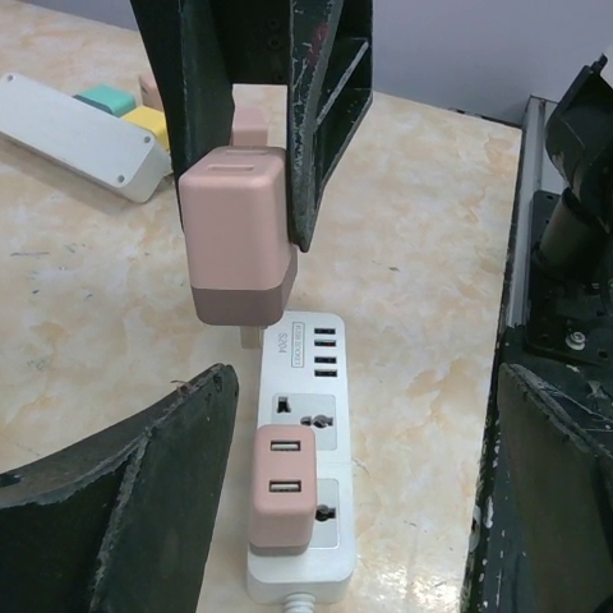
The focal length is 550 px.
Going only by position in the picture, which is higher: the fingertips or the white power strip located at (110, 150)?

the white power strip located at (110, 150)

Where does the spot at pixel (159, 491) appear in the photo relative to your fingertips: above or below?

below

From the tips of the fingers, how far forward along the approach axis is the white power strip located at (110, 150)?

about 0.277 meters

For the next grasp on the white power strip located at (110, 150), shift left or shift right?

left

